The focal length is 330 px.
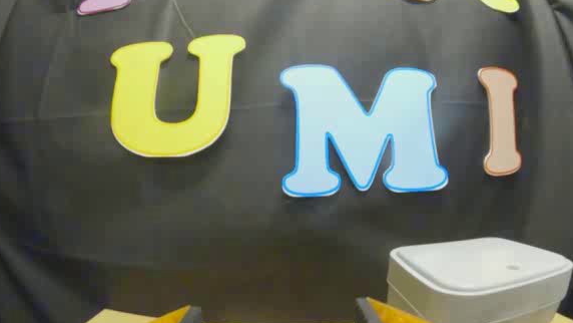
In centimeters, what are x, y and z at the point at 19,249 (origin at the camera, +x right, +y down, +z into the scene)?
(-76.3, 28.4, 65.0)

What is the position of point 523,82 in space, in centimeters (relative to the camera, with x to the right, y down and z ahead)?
(72.0, -27.1, 74.9)

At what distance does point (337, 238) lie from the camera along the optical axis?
70.0cm

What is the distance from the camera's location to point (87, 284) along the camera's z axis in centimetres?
66.3

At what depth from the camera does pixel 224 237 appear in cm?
68.6

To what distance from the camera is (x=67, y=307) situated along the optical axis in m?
0.655

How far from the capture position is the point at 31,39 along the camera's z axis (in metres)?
0.692

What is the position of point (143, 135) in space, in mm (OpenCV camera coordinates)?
(-329, -68, 686)

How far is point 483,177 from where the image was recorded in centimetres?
71.8

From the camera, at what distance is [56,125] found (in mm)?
680

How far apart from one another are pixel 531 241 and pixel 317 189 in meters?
0.695

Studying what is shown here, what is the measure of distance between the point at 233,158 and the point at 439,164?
0.485m

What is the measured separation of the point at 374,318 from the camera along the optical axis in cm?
13.1

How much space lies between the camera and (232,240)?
687 millimetres

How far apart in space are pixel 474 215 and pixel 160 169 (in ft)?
2.555

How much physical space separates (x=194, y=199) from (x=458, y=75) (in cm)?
74.8

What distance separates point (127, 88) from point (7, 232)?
612 millimetres

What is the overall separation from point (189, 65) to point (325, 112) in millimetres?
344
